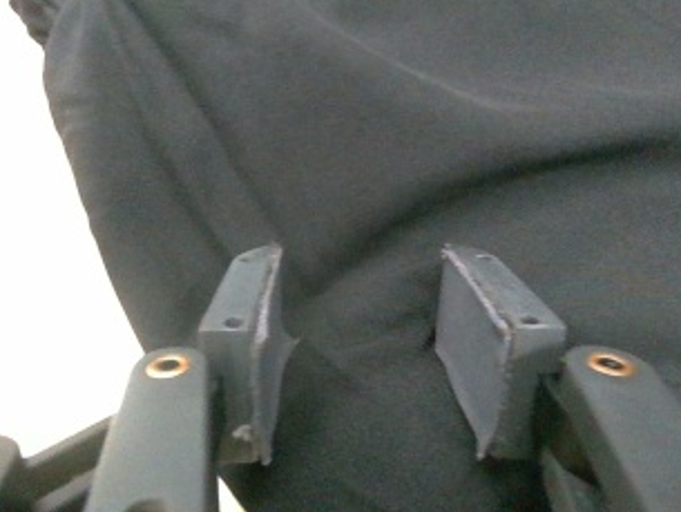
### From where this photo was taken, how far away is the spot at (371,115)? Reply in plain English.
The distance between the lens and the spot at (371,115) is 15.5 cm.

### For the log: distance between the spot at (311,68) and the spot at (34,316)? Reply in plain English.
As the crow flies, the spot at (311,68) to the spot at (34,316) is 11.4 cm.

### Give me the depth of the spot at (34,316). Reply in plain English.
Looking through the camera, the spot at (34,316) is about 11.9 cm away.

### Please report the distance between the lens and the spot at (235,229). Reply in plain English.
From the viewpoint of this photo, the spot at (235,229) is 14.3 cm away.

